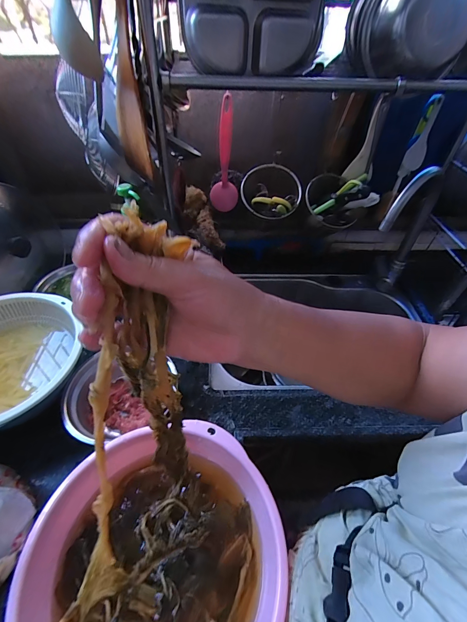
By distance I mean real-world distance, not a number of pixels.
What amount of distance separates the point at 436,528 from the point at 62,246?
3.034 ft

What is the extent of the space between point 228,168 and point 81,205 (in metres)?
0.38

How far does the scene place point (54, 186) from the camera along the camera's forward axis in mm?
753

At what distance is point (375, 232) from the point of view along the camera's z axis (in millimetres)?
837

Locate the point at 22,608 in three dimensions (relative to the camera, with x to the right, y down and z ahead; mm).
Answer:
(-207, 292, 291)

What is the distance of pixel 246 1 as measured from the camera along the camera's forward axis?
38.3 cm

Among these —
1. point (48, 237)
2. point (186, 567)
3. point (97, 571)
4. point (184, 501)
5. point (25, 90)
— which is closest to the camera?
point (97, 571)

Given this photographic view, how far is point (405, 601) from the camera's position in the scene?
0.17 metres

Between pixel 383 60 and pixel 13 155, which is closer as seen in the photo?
pixel 383 60

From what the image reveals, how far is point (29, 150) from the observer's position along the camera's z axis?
686 mm

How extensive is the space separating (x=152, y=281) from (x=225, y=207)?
566 mm

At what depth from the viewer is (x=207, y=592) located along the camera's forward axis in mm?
350

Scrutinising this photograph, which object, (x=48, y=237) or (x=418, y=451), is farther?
(x=48, y=237)

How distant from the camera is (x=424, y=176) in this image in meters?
0.55

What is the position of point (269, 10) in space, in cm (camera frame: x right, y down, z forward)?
(4.7, -39.7, 39.1)

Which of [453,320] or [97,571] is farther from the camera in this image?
[453,320]

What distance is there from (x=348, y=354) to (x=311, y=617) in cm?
23.1

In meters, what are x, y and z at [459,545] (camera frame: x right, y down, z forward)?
(0.139, 0.145, 0.183)

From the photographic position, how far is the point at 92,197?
73.2 cm

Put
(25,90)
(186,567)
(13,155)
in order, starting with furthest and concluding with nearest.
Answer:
(13,155) → (25,90) → (186,567)

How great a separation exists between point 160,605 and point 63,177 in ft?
2.81

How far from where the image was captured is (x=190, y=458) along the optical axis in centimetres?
44.1

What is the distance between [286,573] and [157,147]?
0.54m
